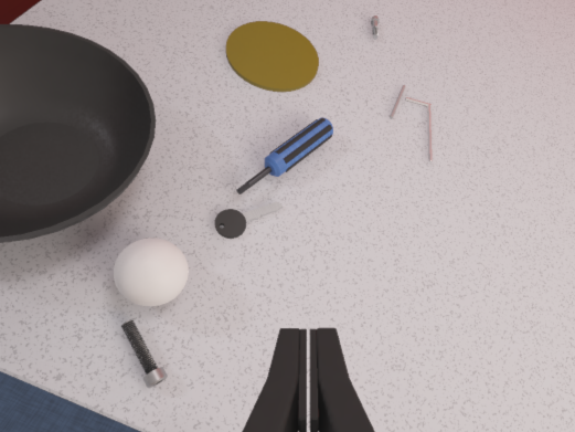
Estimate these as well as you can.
Q1. Along the line the hand is pointing, how far ahead of the fingertips does the screwdriver @ (293, 150) lie?
A1. 21.2 cm

Q2. Give the horizontal offset in the image from the fingertips to the hex key @ (428, 122).
A2. 12.3 cm right

Q3. If we only count the gripper's forward direction, how far is the coaster @ (272, 56) from the fingertips?
A3. 31.9 cm

Q4. Looking at the gripper, is the bolt @ (144, 355) off to its left or its right?
A4. left

Q5. Left or right of the claw is the key @ (240, 219)?
A5. left

Q6. what sideways move puts the gripper in line with the screwdriver @ (293, 150)?
A6. 1.2 cm left

Q7. What's the spacing between the jaw tips and the bowl @ (65, 129)?
A7. 27.3 cm

